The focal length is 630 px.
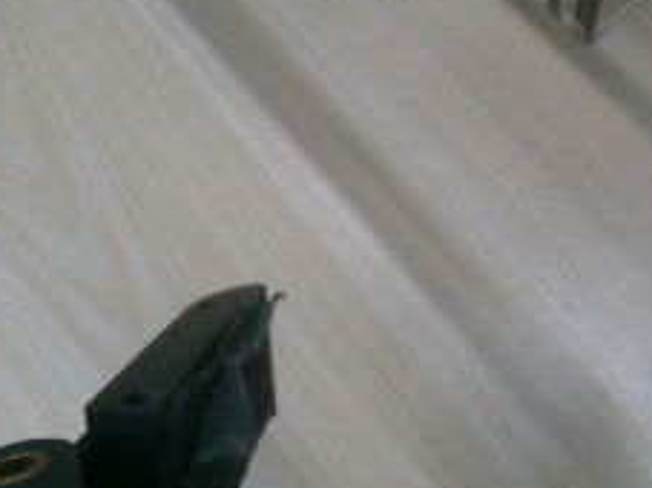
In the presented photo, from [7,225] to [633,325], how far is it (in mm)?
153

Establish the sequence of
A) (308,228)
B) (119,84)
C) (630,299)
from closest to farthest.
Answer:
(630,299) → (308,228) → (119,84)

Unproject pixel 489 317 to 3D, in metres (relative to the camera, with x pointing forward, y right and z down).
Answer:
(0.138, 0.037, 0.017)

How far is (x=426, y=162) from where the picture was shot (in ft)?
0.505

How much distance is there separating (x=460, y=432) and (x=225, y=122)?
98 mm

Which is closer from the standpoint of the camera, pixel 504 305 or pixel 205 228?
pixel 504 305

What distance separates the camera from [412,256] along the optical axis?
0.146 metres

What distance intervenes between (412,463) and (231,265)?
0.206 feet

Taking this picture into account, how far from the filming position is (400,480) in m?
0.130

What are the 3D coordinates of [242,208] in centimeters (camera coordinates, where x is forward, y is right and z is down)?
(15.9, -2.0, -0.9)

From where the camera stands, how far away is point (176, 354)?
0.076 m

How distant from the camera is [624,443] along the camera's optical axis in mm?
123

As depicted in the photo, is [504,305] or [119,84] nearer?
[504,305]

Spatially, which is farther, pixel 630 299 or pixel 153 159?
pixel 153 159

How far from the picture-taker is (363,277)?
0.147m

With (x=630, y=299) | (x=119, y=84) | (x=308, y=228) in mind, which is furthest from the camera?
(x=119, y=84)

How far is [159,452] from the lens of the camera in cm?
6.6

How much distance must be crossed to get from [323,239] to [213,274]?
27 mm

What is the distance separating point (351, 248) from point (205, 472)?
0.275ft

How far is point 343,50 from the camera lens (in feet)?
0.557

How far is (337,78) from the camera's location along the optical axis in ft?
0.548

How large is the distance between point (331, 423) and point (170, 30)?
0.116 meters

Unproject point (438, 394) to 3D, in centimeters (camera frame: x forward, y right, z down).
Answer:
(13.4, 2.5, 3.3)
